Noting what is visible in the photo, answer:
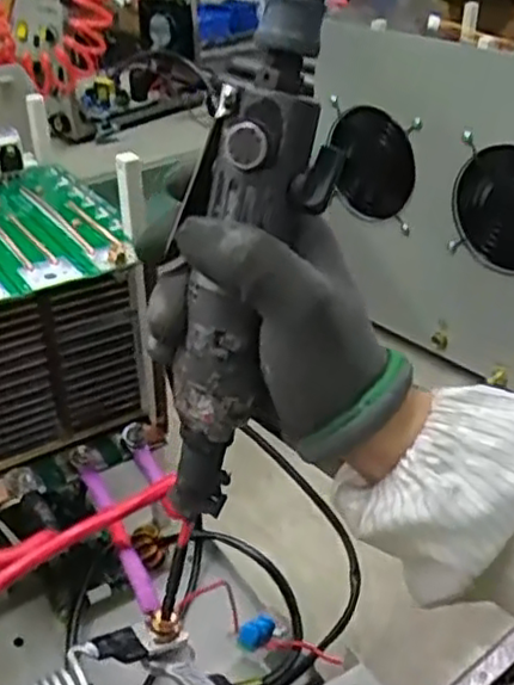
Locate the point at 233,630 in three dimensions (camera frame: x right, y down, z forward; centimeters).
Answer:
(-1.4, 17.7, 47.7)

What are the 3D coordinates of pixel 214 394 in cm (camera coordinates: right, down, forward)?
(-1.8, 2.2, 33.1)

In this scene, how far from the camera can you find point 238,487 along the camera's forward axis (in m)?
0.628

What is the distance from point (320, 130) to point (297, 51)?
0.533 metres

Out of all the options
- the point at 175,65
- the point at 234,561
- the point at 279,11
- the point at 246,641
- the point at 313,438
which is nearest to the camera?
the point at 279,11

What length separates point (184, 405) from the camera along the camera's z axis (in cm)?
33.9

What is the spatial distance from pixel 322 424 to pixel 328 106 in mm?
532

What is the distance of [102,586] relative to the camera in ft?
1.716

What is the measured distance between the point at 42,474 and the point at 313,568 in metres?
0.216

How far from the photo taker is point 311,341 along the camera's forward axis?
12.10 inches

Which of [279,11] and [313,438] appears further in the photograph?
[313,438]

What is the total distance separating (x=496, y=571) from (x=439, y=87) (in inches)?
19.13

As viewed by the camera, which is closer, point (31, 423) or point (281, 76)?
point (281, 76)

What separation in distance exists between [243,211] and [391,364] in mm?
90

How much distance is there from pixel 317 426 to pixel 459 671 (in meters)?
0.267

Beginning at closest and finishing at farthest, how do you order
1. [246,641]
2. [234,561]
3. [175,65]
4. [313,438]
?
[313,438] < [246,641] < [234,561] < [175,65]

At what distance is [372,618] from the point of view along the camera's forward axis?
526 mm

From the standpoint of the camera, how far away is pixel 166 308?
329mm

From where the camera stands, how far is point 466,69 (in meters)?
0.656

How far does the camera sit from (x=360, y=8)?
227.9 cm

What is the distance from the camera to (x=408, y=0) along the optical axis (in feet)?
4.775

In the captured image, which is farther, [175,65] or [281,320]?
[175,65]

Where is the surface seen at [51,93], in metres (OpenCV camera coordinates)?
(-0.365, -0.443, 1.373)
